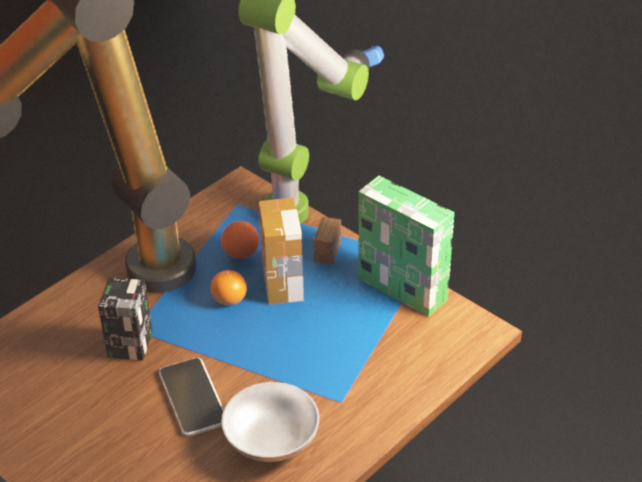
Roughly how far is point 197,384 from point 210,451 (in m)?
0.141

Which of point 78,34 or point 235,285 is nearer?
point 78,34

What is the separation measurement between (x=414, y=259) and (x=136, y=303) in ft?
1.601

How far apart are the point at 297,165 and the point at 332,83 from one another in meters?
0.171

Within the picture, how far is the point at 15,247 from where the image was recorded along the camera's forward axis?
3272mm

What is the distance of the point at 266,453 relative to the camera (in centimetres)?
193.5

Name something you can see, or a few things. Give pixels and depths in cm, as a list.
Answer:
- phone (192, 396): 202.4 cm
- ball (240, 239): 224.3 cm

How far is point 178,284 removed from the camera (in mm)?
2224

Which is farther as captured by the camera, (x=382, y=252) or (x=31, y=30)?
(x=382, y=252)

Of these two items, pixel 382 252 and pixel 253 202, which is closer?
pixel 382 252

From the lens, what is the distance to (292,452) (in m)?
1.883

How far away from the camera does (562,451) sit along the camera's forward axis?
8.909ft

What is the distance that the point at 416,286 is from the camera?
2143mm

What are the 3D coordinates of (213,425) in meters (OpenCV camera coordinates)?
(-0.176, 0.303, 1.976)

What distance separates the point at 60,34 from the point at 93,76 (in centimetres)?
9.6

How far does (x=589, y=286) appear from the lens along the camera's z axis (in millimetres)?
3121

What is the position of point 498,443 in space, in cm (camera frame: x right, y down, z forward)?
(40.5, 46.0, 273.7)

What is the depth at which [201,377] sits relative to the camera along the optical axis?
6.748ft
